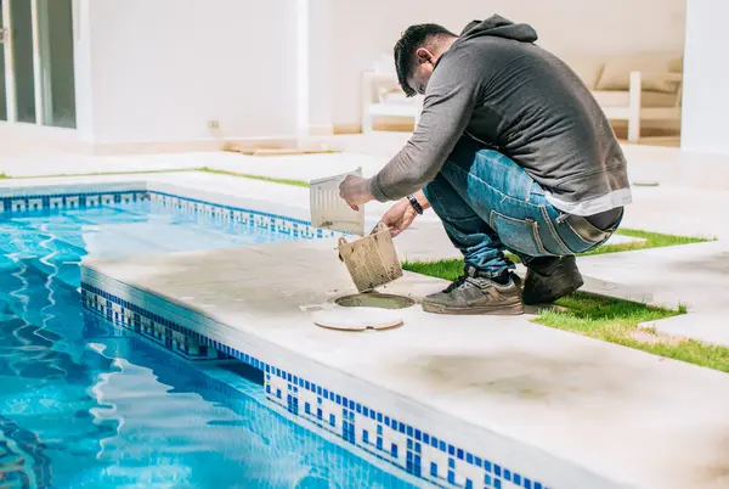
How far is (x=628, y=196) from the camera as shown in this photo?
2938 millimetres

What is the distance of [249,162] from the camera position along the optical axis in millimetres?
9695

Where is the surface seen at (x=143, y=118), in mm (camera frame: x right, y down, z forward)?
(-2251, -1283, 10664)

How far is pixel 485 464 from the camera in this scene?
2.15m

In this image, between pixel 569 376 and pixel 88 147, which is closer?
pixel 569 376

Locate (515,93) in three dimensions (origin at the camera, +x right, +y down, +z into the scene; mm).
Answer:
(413, -413, 2850)

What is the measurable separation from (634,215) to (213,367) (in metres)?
3.28

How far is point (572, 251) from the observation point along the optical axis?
302 cm

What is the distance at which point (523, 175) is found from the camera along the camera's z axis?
290 centimetres

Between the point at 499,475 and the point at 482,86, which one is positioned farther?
the point at 482,86

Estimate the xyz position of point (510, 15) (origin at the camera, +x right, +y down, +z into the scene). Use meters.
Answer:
(1.95, -3.06, 13.95)

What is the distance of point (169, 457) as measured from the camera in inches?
101

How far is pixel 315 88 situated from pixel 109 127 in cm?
242

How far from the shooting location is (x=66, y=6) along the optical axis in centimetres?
1096

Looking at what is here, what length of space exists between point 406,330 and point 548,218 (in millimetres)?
517

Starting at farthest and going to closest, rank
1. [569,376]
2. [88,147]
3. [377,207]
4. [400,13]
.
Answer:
[400,13], [88,147], [377,207], [569,376]

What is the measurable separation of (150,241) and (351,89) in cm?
711

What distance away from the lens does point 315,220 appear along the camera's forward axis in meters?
3.31

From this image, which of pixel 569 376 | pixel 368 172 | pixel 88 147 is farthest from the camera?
pixel 88 147

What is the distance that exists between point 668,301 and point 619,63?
9186 mm

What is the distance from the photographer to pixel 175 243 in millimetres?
6012

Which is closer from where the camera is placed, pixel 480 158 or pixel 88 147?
pixel 480 158

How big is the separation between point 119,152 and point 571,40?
626 centimetres
